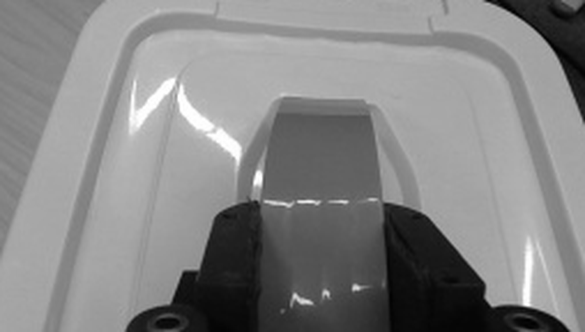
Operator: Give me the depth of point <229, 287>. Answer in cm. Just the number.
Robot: 7.2
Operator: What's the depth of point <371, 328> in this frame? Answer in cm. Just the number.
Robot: 8.6
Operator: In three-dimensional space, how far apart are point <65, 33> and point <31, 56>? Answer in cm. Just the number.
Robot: 3.2
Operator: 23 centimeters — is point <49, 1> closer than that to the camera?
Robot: no
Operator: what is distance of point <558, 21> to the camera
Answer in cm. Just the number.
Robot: 149.3
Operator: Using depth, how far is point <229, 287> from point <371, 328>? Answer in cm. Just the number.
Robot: 2.9
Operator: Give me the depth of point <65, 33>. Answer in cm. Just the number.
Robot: 37.7
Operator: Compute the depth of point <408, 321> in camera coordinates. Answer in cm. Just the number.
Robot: 7.9
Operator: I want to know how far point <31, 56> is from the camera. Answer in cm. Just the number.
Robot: 36.0
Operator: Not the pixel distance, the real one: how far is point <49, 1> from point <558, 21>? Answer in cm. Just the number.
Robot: 147.8
